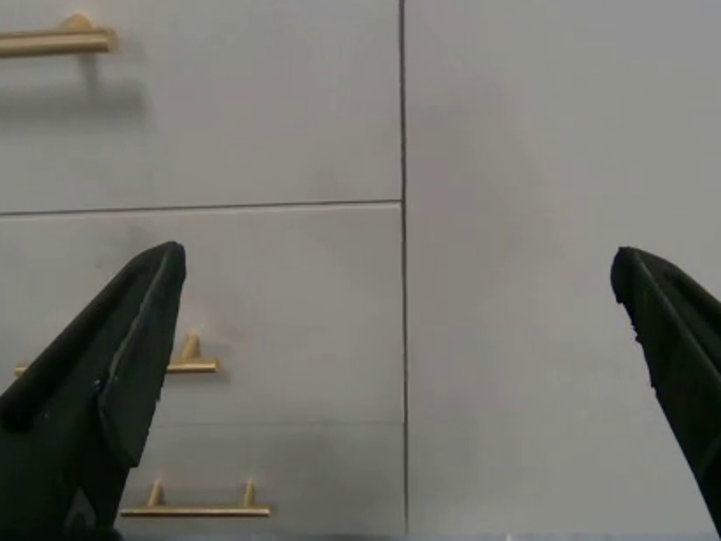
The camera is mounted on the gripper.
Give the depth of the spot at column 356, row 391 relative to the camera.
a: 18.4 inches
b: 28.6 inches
a

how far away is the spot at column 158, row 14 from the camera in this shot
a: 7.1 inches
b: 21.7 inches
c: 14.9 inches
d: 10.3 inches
d

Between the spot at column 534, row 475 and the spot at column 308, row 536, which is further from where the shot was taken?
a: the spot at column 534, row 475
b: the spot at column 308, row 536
b

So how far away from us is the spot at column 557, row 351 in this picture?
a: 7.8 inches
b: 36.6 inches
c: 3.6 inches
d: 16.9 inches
d

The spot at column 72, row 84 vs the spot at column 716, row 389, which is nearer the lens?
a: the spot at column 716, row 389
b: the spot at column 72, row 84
a

